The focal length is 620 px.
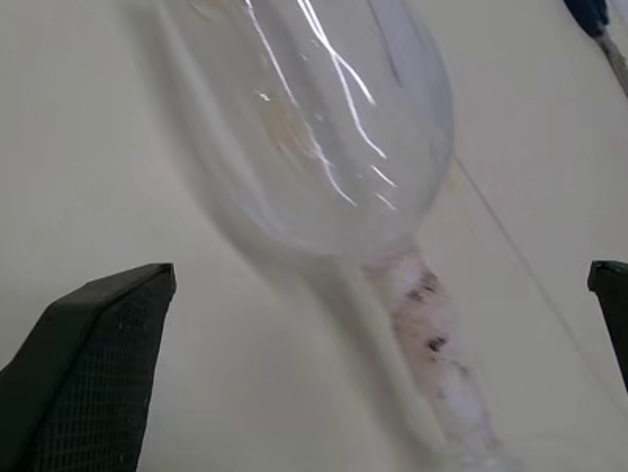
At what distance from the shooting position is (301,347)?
0.17 meters

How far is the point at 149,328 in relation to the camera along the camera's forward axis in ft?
0.29

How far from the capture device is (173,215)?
15.5 cm

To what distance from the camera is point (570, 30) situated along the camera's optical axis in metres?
0.48

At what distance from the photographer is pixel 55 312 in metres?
0.07

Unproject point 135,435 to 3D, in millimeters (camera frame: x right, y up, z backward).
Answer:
(-24, -27, -83)

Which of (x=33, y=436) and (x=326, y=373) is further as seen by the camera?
(x=326, y=373)

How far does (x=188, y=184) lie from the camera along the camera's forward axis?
0.16 metres

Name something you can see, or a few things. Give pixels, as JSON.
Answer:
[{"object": "wine glass", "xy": [329, 149]}]

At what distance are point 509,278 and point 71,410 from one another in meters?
0.23

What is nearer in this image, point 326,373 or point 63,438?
point 63,438

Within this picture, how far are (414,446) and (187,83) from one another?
0.12 m

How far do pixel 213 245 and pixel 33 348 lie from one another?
92mm

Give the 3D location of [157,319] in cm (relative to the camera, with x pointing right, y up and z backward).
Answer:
(-2.4, -1.3, -9.4)

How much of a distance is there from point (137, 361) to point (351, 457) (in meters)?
0.10

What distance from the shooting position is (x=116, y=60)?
0.525 feet

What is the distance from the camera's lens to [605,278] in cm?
9.7
